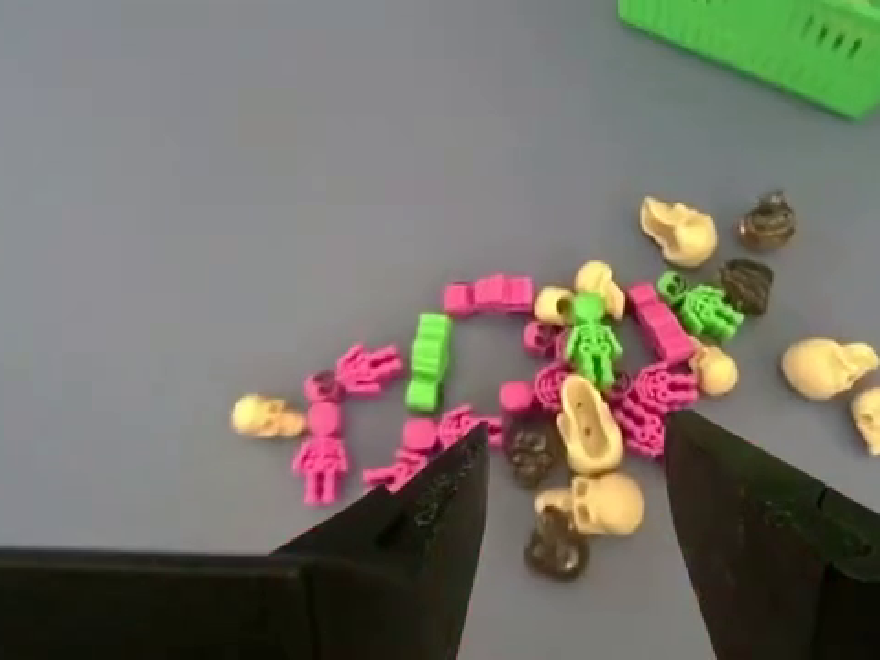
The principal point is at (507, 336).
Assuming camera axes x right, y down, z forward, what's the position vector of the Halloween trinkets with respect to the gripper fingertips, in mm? (16, -2, 86)
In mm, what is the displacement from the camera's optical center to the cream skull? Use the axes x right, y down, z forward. (32, 54, 189)
